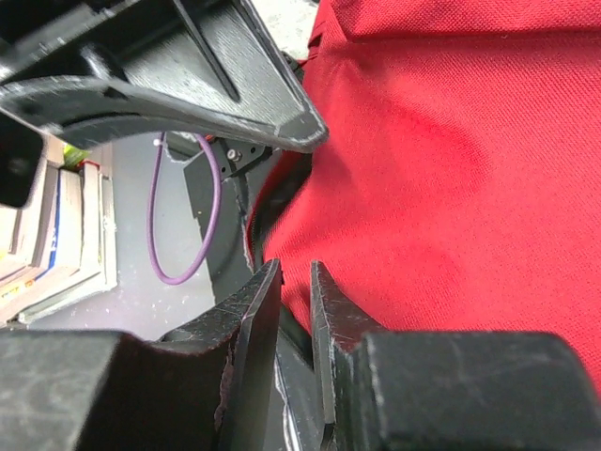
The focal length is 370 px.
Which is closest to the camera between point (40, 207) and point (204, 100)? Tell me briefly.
Point (204, 100), it seems.

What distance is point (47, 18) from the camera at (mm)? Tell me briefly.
Close to 144 mm.

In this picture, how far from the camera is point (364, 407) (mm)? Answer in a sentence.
The camera is 34 mm from point (364, 407).

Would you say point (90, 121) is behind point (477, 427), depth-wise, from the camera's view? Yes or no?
yes

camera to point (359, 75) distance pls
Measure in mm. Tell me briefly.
Approximately 187 mm.

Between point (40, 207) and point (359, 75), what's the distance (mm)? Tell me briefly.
Somewhere around 404 mm.

